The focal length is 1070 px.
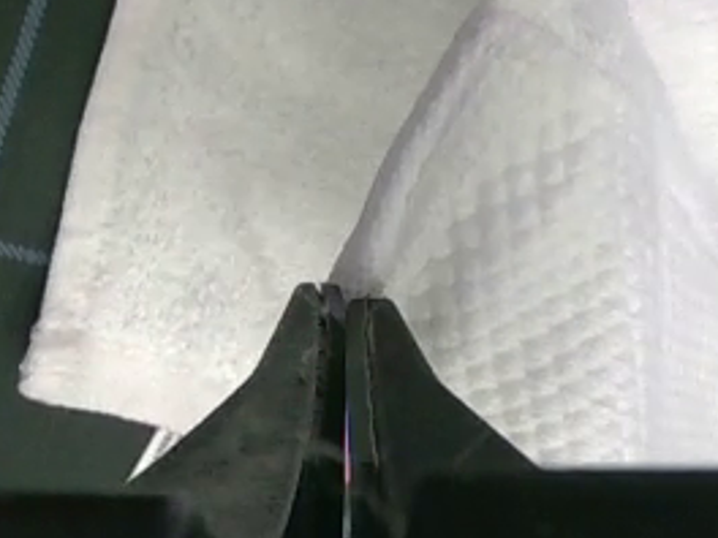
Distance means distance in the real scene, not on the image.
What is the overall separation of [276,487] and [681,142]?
0.159m

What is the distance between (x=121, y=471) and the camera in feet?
0.791

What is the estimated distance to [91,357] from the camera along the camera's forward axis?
225 millimetres

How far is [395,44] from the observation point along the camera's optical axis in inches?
8.15

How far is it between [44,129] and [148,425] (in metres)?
0.071

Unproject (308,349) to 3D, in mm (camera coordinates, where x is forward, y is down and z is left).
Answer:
(121, 9, 6)

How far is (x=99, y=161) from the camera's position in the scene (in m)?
0.206

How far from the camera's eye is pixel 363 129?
0.214 m

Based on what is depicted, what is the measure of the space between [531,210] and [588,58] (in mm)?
36

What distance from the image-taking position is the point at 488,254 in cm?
16.9

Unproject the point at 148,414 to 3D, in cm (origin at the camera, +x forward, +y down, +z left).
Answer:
(23.5, 3.1, 4.6)

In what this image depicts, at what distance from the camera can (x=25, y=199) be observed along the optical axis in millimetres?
208

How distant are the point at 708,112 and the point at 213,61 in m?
0.103

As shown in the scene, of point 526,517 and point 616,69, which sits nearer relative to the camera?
point 526,517

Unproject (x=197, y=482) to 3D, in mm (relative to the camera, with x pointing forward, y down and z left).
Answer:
(85, 17, 13)

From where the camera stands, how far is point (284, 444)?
9.3cm

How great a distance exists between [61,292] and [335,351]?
0.365 feet

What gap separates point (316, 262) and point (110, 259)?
4.2 centimetres

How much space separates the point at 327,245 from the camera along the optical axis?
224mm
